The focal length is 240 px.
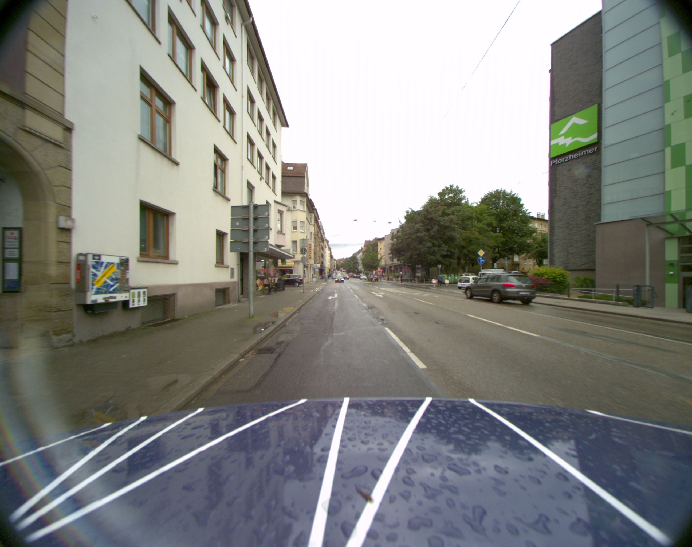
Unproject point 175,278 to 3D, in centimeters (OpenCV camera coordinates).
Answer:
(-568, 6, 801)

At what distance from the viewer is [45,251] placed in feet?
14.7

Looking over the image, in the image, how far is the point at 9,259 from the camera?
176 inches

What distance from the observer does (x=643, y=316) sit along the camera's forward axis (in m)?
9.77

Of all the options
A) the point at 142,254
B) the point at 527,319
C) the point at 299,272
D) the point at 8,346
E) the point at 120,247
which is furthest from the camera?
the point at 299,272

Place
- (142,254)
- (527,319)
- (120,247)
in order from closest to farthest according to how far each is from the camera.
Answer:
1. (120,247)
2. (142,254)
3. (527,319)

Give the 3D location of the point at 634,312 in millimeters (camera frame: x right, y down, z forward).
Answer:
(12744, 1588, 10799)

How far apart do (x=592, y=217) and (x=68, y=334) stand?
93.1 feet

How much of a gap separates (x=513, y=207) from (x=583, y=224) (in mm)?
39511

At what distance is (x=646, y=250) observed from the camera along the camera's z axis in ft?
41.8

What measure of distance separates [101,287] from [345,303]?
10.6 metres

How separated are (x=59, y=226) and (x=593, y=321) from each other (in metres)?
15.0

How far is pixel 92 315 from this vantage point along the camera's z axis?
5.05 metres

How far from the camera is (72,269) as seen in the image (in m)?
4.80

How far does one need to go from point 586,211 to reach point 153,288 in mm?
27410

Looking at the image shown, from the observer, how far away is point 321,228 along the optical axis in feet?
220

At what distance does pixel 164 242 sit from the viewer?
7.84 meters

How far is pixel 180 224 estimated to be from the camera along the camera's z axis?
27.2ft

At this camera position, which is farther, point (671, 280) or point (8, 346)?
point (671, 280)

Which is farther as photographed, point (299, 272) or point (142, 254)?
point (299, 272)

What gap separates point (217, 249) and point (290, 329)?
21.3 ft

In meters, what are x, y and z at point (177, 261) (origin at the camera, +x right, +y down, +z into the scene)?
(-5.68, -0.47, 8.11)

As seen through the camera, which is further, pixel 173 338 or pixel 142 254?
pixel 142 254
